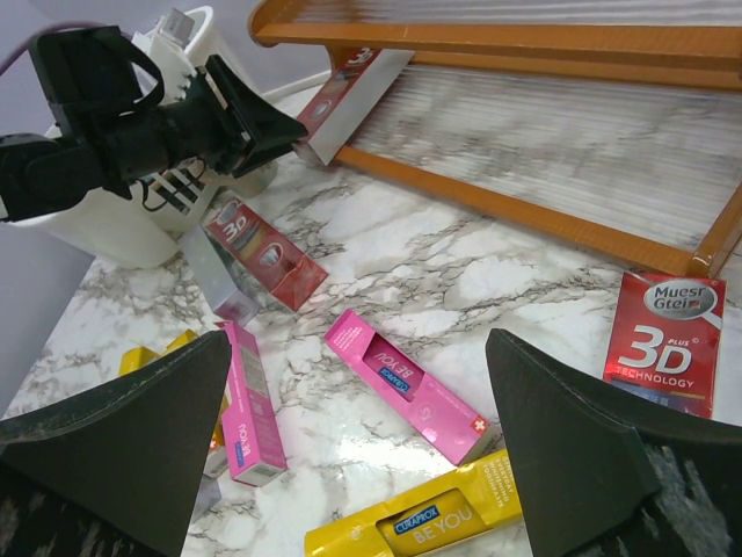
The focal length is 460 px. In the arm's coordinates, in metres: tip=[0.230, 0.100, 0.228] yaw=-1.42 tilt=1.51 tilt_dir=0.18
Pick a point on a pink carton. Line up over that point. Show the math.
Pink carton: pixel (436, 412)
Spot straight below the gripper: (517, 479)
Offset right in the picture ≈ -0.040 m
Offset up in the picture ≈ 0.042 m
Picture right, in the arm's axes = (cos(yaw), sin(yaw)) = (cos(-1.42), sin(-1.42)) = (0.150, -0.989)
Picture up, in the arm's axes = (-sin(yaw), cos(yaw)) = (0.989, 0.150)
Move = offset right · picture right + offset up · picture up = -0.040 · (0.150, -0.989) + 0.042 · (0.989, 0.150) = (0.036, 0.046) m
New position = tip + move = (0.230, 0.100) + (0.036, 0.046) = (0.266, 0.146) m
Distance to move = √(0.036² + 0.046²) = 0.058 m
Lined up already (within 0.02 m)? 0.058 ≥ 0.02, so no
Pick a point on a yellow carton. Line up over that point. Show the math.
Yellow carton: pixel (472, 499)
Spot straight below the gripper: (517, 479)
Offset right in the picture ≈ -0.022 m
Offset up in the picture ≈ -0.016 m
Picture right, in the arm's axes = (cos(yaw), sin(yaw)) = (cos(-1.42), sin(-1.42)) = (0.150, -0.989)
Picture up, in the arm's axes = (-sin(yaw), cos(yaw)) = (0.989, 0.150)
Move = offset right · picture right + offset up · picture up = -0.022 · (0.150, -0.989) + (-0.016) · (0.989, 0.150) = (-0.019, 0.019) m
New position = tip + move = (0.230, 0.100) + (-0.019, 0.019) = (0.211, 0.119) m
Distance to move = √((-0.019)² + 0.019²) = 0.027 m
Lined up already (within 0.02 m)? 0.027 ≥ 0.02, so no
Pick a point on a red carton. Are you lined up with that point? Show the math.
Red carton: pixel (663, 348)
Spot straight below the gripper: (517, 479)
Offset right in the picture ≈ 0.107 m
Offset up in the picture ≈ 0.053 m
Picture right, in the arm's axes = (cos(yaw), sin(yaw)) = (cos(-1.42), sin(-1.42)) = (0.150, -0.989)
Picture up, in the arm's axes = (-sin(yaw), cos(yaw)) = (0.989, 0.150)
Move = offset right · picture right + offset up · picture up = 0.107 · (0.150, -0.989) + 0.053 · (0.989, 0.150) = (0.068, -0.098) m
New position = tip + move = (0.230, 0.100) + (0.068, -0.098) = (0.298, 0.002) m
Distance to move = √(0.068² + (-0.098)²) = 0.119 m
Lined up (within 0.02 m)? 0.119 ≥ 0.02, so no
